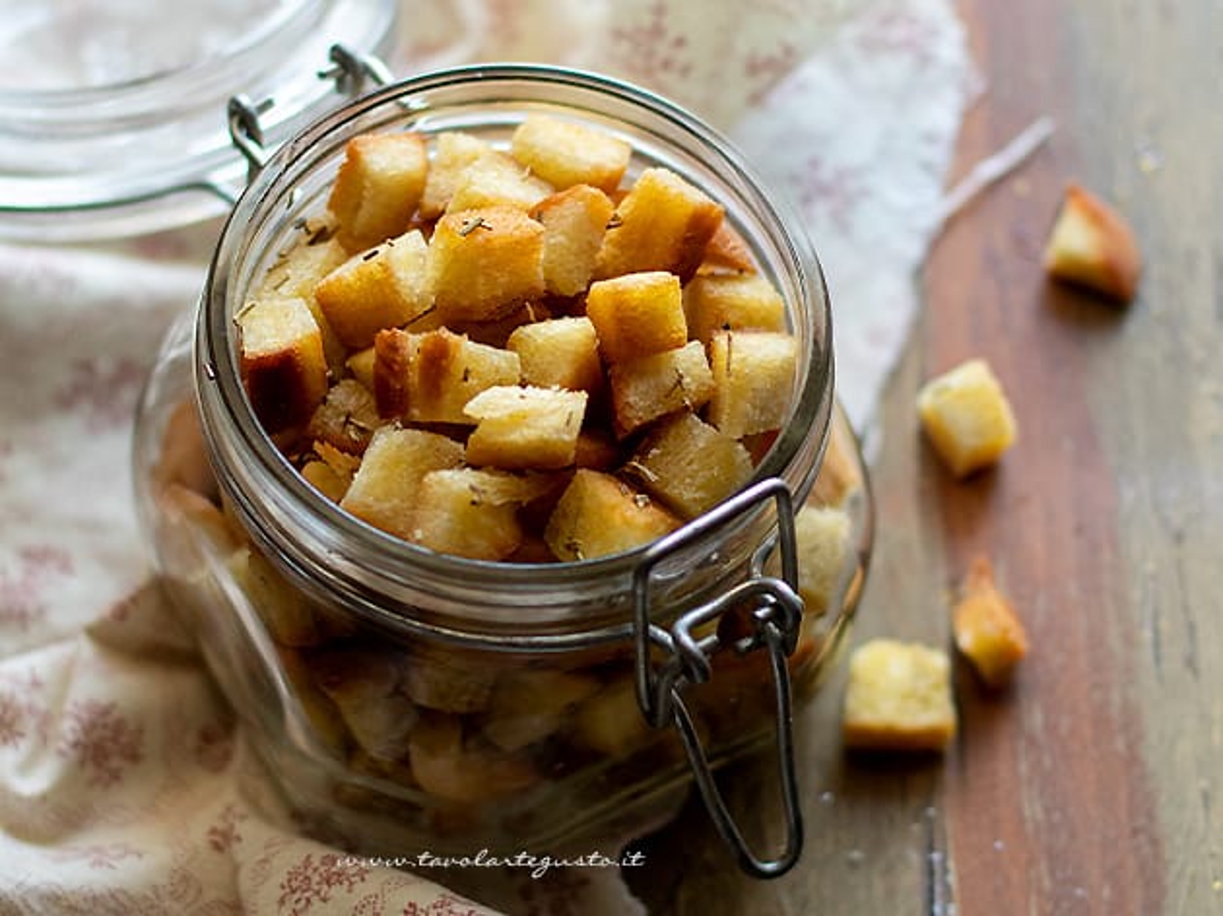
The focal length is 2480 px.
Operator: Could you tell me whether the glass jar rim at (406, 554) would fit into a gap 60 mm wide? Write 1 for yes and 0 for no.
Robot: 0
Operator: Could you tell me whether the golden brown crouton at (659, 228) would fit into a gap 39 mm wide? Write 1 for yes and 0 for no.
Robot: 1
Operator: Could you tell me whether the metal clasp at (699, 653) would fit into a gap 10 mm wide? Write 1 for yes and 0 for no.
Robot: 0
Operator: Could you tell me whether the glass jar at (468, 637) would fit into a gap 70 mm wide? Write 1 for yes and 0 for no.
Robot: 0
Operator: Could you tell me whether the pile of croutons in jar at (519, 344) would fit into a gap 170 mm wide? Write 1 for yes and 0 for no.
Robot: 1
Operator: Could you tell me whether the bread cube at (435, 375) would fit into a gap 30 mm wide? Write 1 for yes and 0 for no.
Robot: 1
